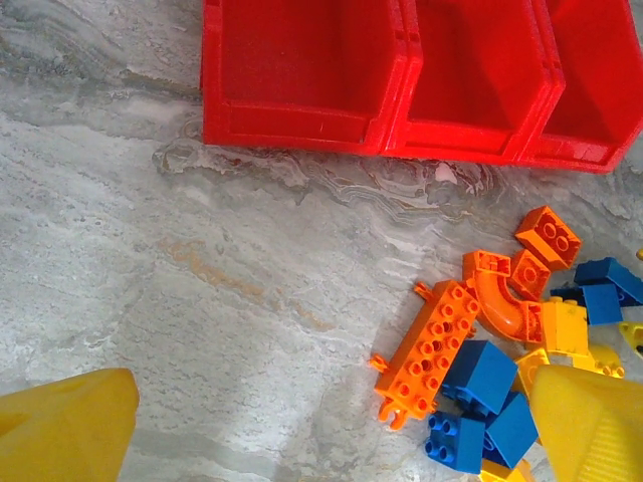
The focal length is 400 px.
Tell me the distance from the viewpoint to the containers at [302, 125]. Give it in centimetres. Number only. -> 24.5
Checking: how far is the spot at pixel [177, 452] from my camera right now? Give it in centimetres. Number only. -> 22.2
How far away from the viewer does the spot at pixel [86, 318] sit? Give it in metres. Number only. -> 0.221
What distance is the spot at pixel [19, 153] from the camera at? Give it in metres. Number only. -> 0.228
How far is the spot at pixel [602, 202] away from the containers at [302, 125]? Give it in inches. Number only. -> 13.0
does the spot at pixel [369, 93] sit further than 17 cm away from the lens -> Yes.
